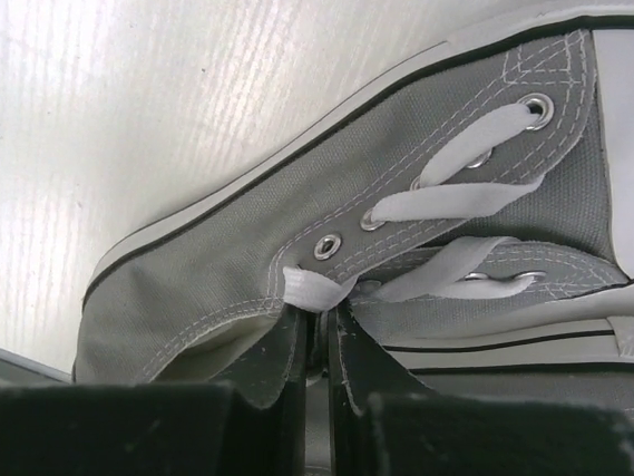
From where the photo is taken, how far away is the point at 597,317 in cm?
18.0

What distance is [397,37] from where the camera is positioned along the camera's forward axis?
13.8 cm

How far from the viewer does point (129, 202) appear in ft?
0.600

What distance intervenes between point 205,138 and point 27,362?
182 millimetres

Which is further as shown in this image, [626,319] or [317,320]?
[626,319]

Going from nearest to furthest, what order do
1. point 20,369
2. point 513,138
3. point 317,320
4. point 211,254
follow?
point 317,320 < point 513,138 < point 211,254 < point 20,369

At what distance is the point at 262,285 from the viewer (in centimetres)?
15.3

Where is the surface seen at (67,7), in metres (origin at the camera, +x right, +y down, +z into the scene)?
(-0.084, -0.077, 0.148)

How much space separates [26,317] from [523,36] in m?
0.254

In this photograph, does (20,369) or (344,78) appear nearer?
(344,78)

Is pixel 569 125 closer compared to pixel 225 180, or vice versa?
pixel 569 125

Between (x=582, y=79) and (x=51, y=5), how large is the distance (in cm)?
17.3

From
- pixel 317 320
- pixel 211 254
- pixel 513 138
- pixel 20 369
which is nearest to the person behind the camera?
pixel 317 320

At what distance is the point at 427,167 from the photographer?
0.455ft

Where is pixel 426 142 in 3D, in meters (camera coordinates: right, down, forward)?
(0.035, -0.031, 0.140)

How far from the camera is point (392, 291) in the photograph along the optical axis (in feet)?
0.514

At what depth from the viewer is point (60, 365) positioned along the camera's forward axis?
0.243 meters

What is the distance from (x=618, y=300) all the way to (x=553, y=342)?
0.032 metres

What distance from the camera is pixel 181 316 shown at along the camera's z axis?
0.534ft

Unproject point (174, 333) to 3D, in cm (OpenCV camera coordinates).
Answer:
(-5.3, 3.5, 16.2)

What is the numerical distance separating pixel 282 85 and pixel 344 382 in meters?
0.111

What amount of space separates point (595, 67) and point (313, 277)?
0.106m

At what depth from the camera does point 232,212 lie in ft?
0.542
